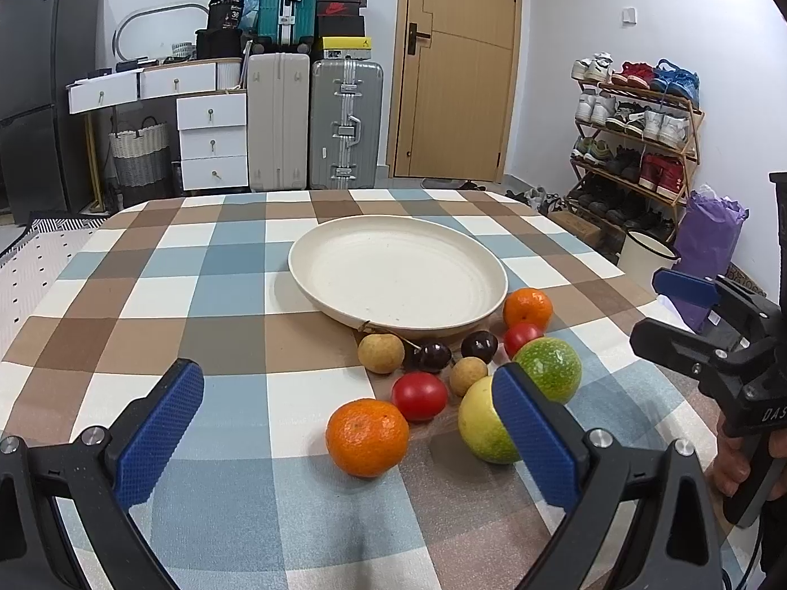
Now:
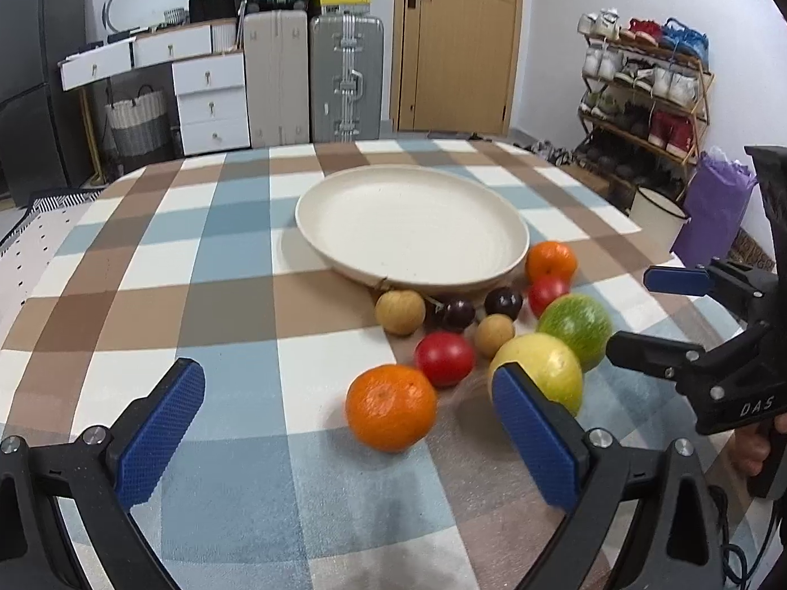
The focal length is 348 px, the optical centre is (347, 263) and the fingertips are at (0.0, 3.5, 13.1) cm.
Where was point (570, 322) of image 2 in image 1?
[539, 363]
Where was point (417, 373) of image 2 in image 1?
[392, 407]
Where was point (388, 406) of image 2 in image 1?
[363, 435]
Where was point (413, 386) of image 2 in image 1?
[386, 417]
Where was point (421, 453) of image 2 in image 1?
[395, 480]
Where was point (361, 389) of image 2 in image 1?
[340, 419]
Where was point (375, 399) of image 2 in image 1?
[351, 428]
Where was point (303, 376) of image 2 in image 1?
[288, 408]
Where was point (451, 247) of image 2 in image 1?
[433, 294]
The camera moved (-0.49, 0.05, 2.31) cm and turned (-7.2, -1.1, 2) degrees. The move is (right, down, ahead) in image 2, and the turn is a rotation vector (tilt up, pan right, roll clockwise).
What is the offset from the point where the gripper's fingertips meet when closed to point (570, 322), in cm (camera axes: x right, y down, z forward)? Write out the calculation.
In image 1: (539, 363)
Lens distortion: too large to triangulate
Depth ≈ 18.5 cm
Right of the camera ≈ 14.2 cm
Down from the camera ≈ 3.8 cm
From the fingertips = (right, down, depth) − fingertips = (14.2, 3.8, 18.5) − (0.0, 3.5, 13.1) = (14.2, 0.3, 5.4) cm
If I closed now, would that point be between the fingertips? no
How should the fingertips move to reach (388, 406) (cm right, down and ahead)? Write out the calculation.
In image 1: (363, 435)
Lens distortion: too large to triangulate
Depth ≈ 15.7 cm
Right of the camera ≈ 2.0 cm
Down from the camera ≈ 6.9 cm
From the fingertips = (right, down, depth) − fingertips = (2.0, 6.9, 15.7) − (0.0, 3.5, 13.1) = (2.0, 3.4, 2.6) cm
If I closed now, would that point be between the fingertips? no
